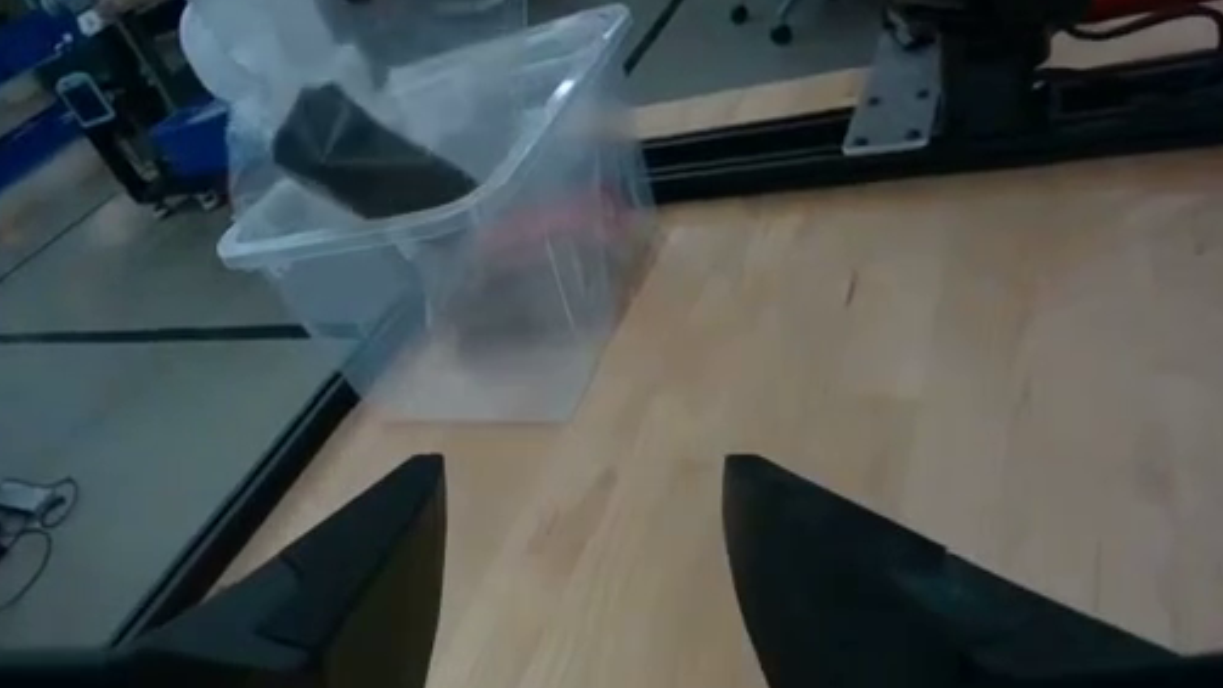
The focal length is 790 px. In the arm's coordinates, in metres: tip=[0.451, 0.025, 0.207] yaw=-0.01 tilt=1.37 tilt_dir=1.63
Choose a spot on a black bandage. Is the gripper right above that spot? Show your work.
Black bandage: at (368, 156)
Spot straight below the gripper: below the picture
Gap right in the picture ≈ -0.093 m
Gap up in the picture ≈ 0.296 m
Picture right, in the arm's axes = (cos(yaw), sin(yaw)) = (cos(-0.01), sin(-0.01)) = (1.000, -0.010)
Picture up, in the arm's axes = (-sin(yaw), cos(yaw)) = (0.010, 1.000)
Move = gap right * picture right + gap up * picture up = -0.093 * (1.000, -0.010) + 0.296 * (0.010, 1.000) = (-0.090, 0.297) m
Target = tip + move = (0.451, 0.025) + (-0.090, 0.297) = (0.361, 0.322) m
Length of the move = sqrt((-0.090)^2 + 0.297^2) = 0.310 m
Lined up (within 0.02 m)? 0.310 >= 0.02, so no
